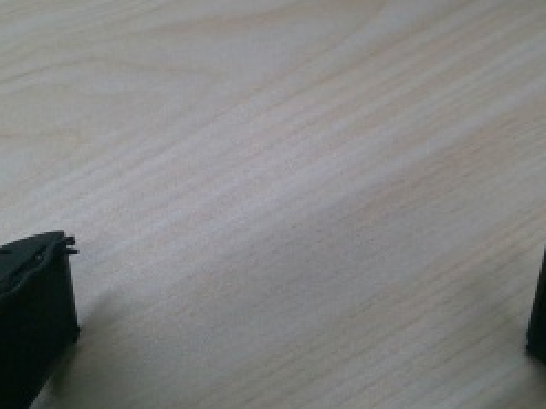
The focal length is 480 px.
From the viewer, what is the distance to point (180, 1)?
14.6 centimetres

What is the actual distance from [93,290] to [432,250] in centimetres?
7.6

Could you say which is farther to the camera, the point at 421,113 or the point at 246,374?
the point at 421,113

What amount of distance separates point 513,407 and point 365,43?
0.327ft

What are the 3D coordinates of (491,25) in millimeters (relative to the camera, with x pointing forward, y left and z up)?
(144, -64, 52)

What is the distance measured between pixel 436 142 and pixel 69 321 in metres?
0.095

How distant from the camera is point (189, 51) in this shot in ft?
0.446

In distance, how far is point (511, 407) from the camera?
0.307ft

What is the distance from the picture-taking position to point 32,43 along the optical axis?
0.136m

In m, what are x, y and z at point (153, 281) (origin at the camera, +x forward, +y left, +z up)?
(0.104, 0.026, -0.017)

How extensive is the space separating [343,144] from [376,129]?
1.0 cm

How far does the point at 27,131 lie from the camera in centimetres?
12.2

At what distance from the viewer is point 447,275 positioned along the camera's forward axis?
0.350 ft

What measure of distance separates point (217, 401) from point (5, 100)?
0.314 ft

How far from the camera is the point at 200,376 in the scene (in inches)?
3.73

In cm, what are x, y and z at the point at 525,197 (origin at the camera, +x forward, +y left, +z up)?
(11.7, -6.0, 0.1)

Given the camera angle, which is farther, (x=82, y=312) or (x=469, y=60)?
(x=469, y=60)

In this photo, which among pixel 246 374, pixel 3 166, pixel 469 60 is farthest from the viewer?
pixel 469 60

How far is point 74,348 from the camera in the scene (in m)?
0.097

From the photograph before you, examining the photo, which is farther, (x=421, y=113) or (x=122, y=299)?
(x=421, y=113)

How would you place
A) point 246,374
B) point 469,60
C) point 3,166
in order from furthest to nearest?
point 469,60 → point 3,166 → point 246,374

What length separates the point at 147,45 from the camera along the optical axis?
0.137m

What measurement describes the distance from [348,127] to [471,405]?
0.070 m
